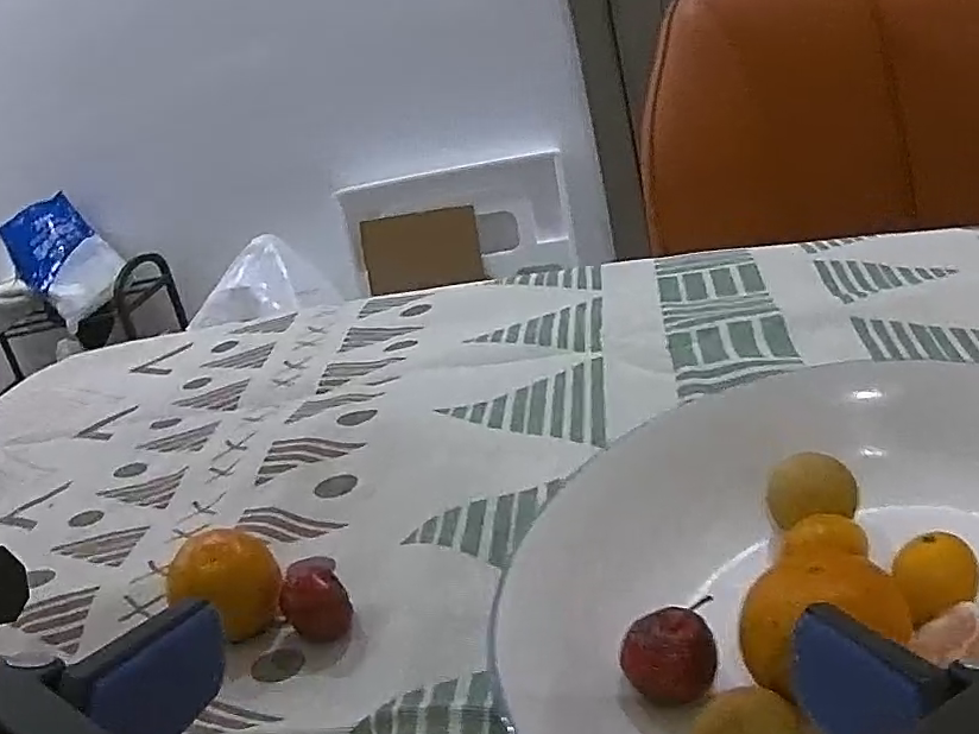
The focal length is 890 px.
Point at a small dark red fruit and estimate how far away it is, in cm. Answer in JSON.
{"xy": [665, 647], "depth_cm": 21.4}
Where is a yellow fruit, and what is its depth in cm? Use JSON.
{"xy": [223, 567], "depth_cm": 27.9}
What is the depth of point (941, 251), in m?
0.44
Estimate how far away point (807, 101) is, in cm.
68.0
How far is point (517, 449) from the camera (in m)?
0.35
